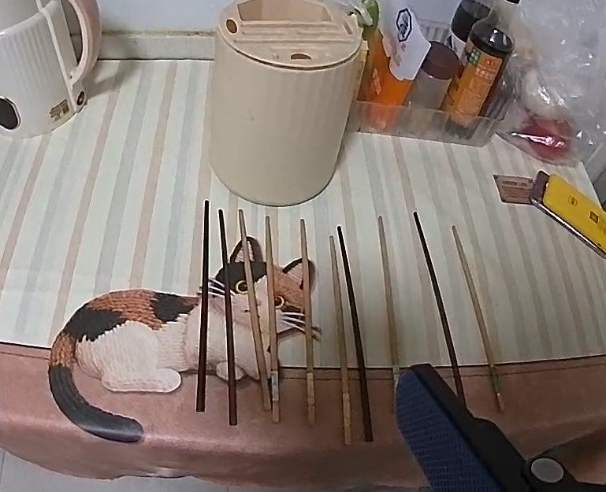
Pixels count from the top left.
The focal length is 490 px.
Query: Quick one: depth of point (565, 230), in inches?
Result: Around 25.6 inches
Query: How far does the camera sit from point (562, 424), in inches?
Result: Around 19.6 inches
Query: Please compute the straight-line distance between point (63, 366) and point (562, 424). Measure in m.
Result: Around 0.573 meters
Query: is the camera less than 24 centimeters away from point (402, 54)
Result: No
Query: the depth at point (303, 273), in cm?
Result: Around 54.0 centimeters
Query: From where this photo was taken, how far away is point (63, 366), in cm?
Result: Around 43.7 centimeters
